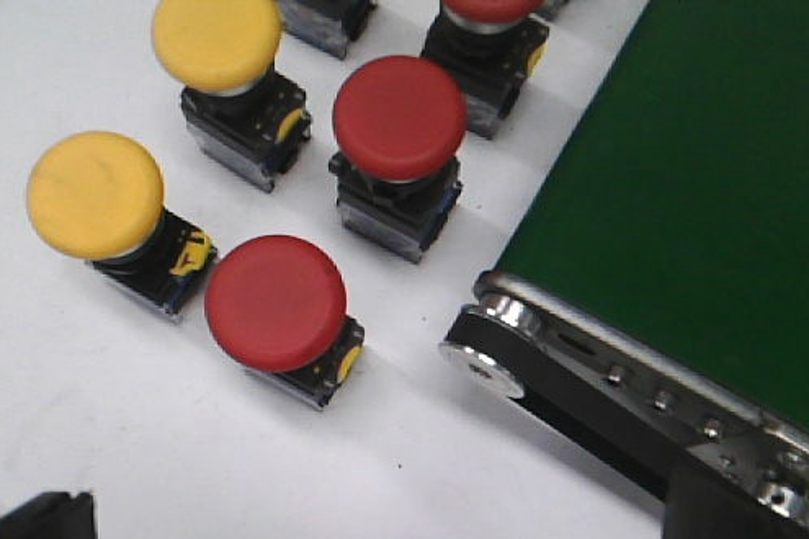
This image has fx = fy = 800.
To put the yellow button at pixel column 95, row 187 dead centre, is aiming the camera a bit more to the right the correct fix? Answer: no
In a horizontally flipped copy of this photo, is the yellow button at pixel column 95, row 187 to the right or left of the glossy green conveyor belt at pixel column 716, row 208? Answer: right
